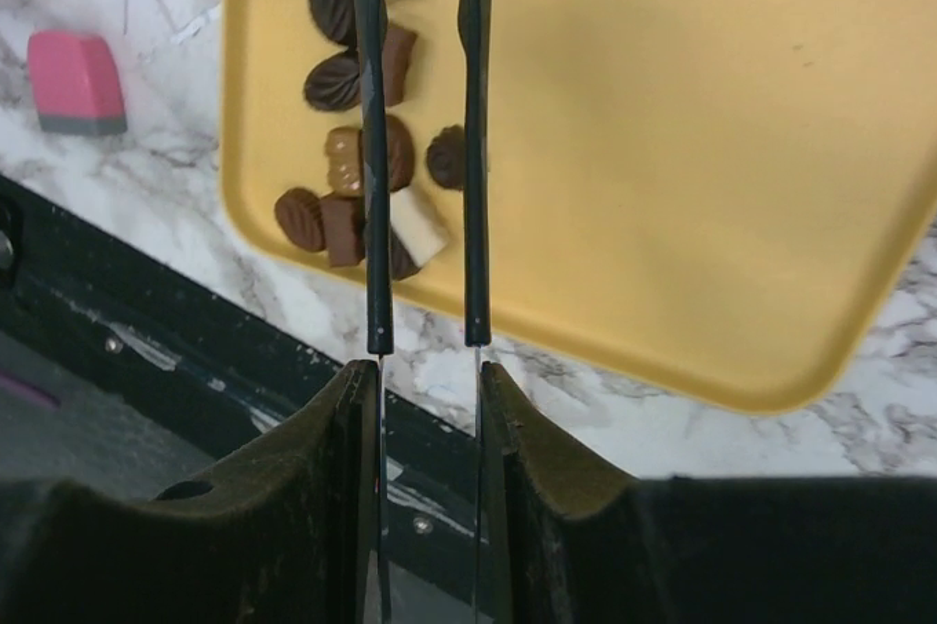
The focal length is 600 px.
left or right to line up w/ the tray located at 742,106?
Right!

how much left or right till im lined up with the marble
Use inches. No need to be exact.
Roughly 8 in to the right.

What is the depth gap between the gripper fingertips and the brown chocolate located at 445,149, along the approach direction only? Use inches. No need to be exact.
The brown chocolate located at 445,149 is 5 in ahead.

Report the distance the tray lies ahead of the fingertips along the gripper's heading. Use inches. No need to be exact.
5 in from the fingertips.

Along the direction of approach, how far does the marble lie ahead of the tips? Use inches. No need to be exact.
2 in.

